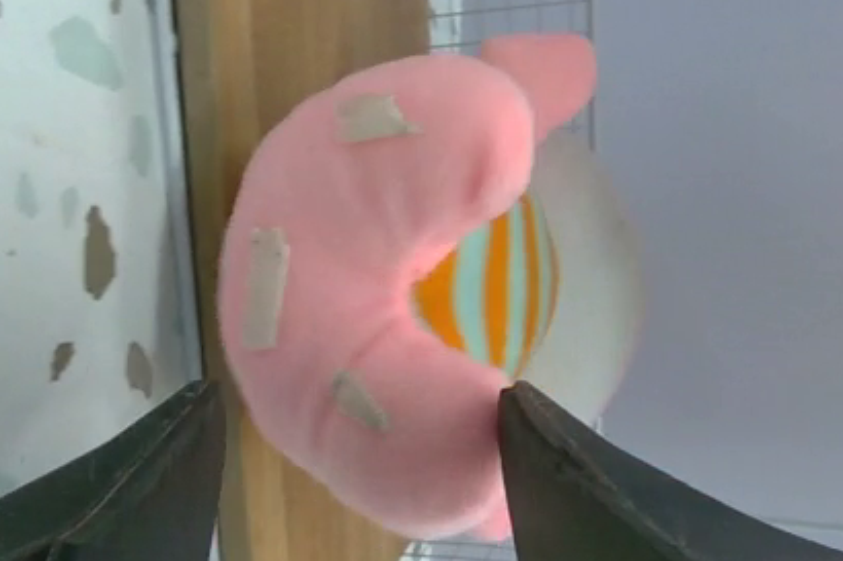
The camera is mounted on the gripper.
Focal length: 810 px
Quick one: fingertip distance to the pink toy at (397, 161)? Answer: 4.4 centimetres.
